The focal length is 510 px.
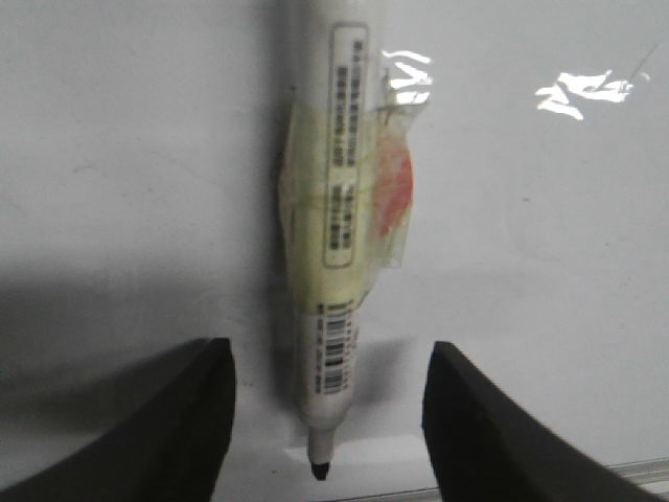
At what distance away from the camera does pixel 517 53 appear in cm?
11.6

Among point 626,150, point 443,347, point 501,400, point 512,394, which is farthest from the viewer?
point 512,394

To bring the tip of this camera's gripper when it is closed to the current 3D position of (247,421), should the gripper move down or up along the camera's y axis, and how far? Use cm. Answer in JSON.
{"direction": "down", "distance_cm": 1.8}

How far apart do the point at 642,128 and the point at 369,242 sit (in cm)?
7.8

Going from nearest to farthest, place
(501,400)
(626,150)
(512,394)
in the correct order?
1. (501,400)
2. (626,150)
3. (512,394)

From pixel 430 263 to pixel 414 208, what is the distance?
0.02m

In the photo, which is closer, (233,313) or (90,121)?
(90,121)

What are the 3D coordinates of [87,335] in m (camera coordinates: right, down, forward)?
(-0.057, 0.024, 0.120)

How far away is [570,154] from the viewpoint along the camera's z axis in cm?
12.8

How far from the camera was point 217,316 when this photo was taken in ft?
0.41

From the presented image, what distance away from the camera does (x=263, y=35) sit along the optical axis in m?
0.10

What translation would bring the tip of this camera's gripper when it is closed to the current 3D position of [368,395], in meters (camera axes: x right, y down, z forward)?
(0.010, 0.013, 0.028)

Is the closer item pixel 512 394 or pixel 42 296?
pixel 42 296

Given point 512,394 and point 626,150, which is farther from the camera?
point 512,394

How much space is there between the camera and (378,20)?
4.21 inches

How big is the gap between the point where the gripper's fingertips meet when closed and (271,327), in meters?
0.02

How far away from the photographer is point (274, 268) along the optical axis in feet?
0.41

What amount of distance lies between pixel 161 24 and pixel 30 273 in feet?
0.20

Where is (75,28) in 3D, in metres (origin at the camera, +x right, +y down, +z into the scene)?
(-0.049, -0.038, 0.098)

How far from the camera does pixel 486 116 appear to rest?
0.394ft

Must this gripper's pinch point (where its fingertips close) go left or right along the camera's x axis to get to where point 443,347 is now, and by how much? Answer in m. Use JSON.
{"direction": "right", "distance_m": 0.023}

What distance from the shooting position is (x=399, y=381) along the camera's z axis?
0.14 metres

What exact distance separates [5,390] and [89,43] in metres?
0.08

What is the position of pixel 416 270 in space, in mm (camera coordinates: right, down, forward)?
(21, 10, 132)

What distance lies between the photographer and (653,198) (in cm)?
13.8

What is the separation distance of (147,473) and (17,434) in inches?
3.27

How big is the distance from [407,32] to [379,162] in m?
0.03
